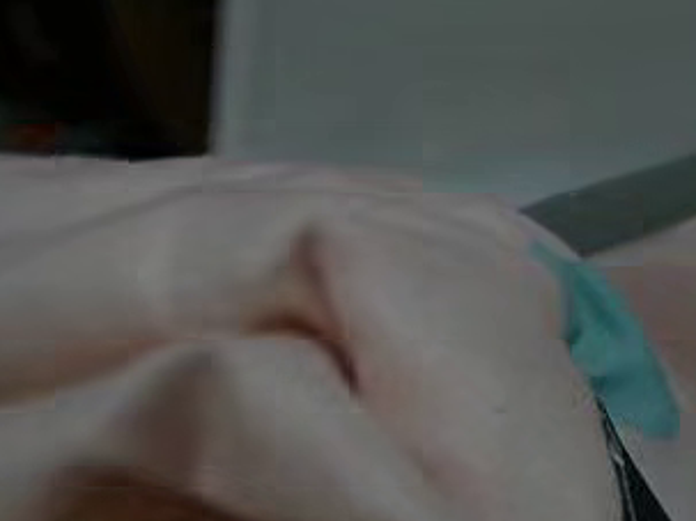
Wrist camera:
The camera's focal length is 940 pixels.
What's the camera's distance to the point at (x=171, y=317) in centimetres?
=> about 8.6 centimeters
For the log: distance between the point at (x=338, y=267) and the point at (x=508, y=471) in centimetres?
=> about 2.3 centimeters
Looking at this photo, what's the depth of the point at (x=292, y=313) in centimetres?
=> about 8.1 centimeters
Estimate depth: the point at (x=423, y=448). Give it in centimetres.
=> about 6.7 centimeters
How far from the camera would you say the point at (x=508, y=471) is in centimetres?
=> about 6.5 centimeters
